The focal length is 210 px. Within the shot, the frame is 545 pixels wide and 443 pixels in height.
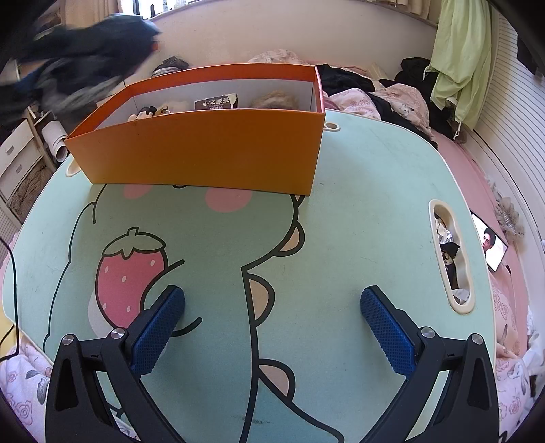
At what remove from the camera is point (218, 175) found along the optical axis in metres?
0.14

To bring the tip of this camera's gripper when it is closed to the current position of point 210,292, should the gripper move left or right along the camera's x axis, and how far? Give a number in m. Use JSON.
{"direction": "left", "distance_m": 0.036}

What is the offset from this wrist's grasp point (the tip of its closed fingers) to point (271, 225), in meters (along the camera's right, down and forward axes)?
(-0.001, -0.038, 0.009)

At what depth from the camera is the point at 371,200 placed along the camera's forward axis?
15.1cm

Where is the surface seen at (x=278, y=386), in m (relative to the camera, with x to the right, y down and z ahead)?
(0.004, 0.080, 0.085)

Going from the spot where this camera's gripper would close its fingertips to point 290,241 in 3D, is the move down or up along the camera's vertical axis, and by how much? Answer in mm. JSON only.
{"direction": "up", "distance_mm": 28}

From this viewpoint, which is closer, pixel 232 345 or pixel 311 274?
pixel 232 345

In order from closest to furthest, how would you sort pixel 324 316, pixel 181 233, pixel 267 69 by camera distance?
1. pixel 324 316
2. pixel 181 233
3. pixel 267 69

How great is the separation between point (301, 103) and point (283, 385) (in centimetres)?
24.2

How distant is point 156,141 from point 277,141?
0.08 meters

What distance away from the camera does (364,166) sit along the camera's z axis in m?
0.17

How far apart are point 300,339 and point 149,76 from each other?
5.265ft

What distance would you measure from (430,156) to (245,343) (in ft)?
0.89

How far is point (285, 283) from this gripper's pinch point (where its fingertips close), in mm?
15

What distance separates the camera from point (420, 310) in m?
0.10

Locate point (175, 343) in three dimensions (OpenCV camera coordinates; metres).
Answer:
(-0.053, 0.064, 0.096)

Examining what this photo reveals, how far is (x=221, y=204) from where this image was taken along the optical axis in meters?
0.15

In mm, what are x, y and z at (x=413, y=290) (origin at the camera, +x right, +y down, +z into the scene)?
(92, 40, 110)

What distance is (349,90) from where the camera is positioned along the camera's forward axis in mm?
489

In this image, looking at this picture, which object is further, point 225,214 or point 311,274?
point 225,214

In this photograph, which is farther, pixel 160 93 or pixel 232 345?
pixel 160 93

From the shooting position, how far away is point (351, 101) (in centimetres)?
48.1

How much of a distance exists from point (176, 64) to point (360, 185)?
4.924 ft

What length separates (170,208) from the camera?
0.485 feet

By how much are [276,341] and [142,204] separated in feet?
0.48

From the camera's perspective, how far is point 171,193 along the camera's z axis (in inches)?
6.16

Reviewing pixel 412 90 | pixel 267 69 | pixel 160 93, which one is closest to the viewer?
pixel 267 69
